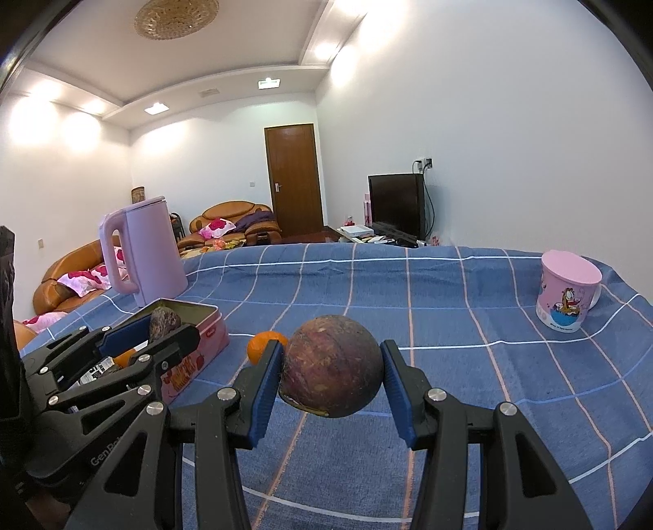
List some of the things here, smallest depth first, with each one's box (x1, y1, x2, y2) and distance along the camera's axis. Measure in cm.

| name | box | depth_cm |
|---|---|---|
| orange fruit | [247, 331, 288, 365] | 24.0 |
| pink electric kettle | [100, 197, 188, 307] | 41.5 |
| black television | [369, 173, 426, 240] | 170.9 |
| pink floral pillow | [198, 219, 235, 240] | 324.9 |
| brown leather sofa | [178, 201, 281, 250] | 362.7 |
| brown wooden door | [265, 124, 324, 237] | 399.6 |

